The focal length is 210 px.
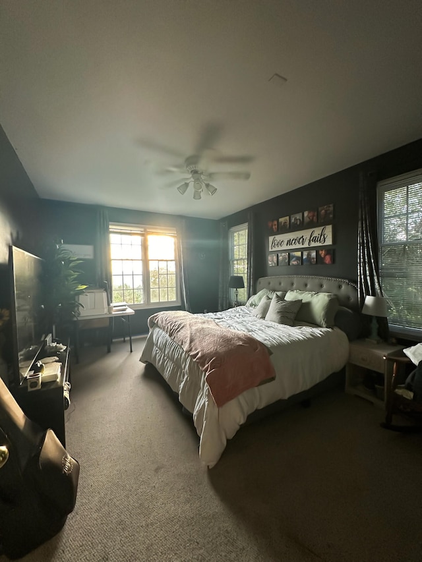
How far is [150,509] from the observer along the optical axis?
127cm

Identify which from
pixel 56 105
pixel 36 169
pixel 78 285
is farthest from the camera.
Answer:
pixel 78 285

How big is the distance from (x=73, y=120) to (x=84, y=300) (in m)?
2.64

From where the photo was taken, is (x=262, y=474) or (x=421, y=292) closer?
(x=262, y=474)

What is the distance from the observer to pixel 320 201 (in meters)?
3.24

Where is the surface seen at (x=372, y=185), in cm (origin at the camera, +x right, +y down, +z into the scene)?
(196, -116, 260)

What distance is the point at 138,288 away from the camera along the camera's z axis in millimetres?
4840

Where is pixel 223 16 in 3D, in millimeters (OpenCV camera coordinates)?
(67, -1376, 1110)

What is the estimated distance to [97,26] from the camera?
1153 millimetres

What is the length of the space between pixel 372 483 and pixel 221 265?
4330 millimetres

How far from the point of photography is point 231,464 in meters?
1.57

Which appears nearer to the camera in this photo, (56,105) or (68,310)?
(56,105)

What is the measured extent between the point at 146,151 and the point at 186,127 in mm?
599

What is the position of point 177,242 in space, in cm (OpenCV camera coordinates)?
(-80, -90, 501)

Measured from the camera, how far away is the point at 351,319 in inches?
99.2

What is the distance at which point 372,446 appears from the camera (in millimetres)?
1719

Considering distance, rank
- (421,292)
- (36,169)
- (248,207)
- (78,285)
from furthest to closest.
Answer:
(248,207) > (78,285) > (36,169) > (421,292)

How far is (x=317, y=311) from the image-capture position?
2.70 meters

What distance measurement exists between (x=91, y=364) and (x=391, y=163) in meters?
4.77

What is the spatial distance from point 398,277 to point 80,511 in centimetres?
346

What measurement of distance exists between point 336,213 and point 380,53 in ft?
6.37

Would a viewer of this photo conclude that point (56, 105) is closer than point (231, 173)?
Yes

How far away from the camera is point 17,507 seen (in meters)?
1.07
